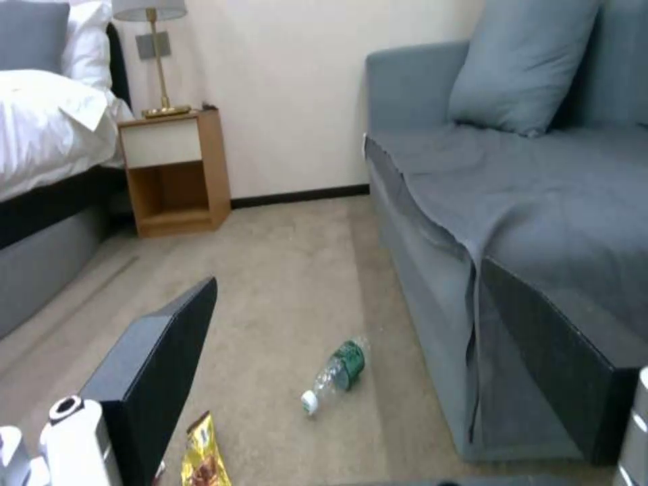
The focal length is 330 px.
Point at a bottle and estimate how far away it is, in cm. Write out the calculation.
Position in the image: (340, 373)
Edges: (324, 367), (351, 387)
Size in the image = sqrt((351 - 324)^2 + (387 - 367)^2) = 34 px
Physical size: about 6.6 cm
Distance from the camera = focal length * physical size / size in the image = 330 * 6.6 / 34 = 64.1 cm
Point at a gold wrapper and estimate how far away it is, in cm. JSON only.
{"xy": [203, 468], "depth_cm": 56.1}
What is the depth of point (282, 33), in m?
1.757
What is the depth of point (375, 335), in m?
0.849
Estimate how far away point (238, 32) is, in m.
1.761
